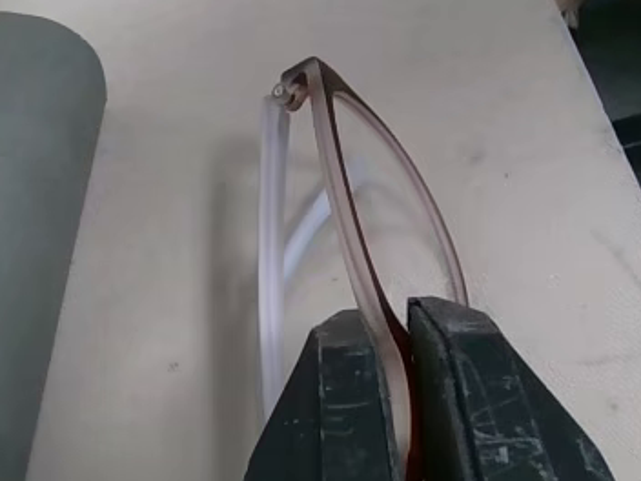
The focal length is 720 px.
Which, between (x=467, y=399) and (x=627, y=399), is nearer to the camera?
(x=467, y=399)

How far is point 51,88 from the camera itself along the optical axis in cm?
14.4

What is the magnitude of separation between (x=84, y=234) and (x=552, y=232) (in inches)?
3.88

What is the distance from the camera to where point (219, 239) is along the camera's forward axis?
0.153 metres

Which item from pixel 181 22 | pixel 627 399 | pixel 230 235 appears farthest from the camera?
pixel 181 22

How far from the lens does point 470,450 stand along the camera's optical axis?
2.67 inches

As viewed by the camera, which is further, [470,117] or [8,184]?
[470,117]

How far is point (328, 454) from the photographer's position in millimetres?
68

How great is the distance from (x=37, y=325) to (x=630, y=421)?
10.8cm

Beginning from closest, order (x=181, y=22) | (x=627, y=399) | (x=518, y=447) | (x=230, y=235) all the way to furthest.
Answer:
(x=518, y=447)
(x=627, y=399)
(x=230, y=235)
(x=181, y=22)

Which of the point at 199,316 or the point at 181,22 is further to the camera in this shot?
the point at 181,22

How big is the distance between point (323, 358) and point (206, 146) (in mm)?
94

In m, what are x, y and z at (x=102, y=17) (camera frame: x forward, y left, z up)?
(0.188, 0.057, 0.059)

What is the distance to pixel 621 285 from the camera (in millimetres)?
137

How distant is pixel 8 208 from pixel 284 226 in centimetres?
5.4

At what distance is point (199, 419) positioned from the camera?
0.135m

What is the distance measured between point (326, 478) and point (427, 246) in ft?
0.279

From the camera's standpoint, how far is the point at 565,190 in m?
0.149

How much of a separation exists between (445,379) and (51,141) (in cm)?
9.8

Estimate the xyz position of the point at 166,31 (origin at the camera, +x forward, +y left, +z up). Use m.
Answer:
(0.183, 0.039, 0.053)

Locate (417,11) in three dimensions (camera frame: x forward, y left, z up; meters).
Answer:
(0.177, -0.024, 0.056)

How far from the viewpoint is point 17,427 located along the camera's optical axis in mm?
123

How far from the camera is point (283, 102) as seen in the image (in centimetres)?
16.0
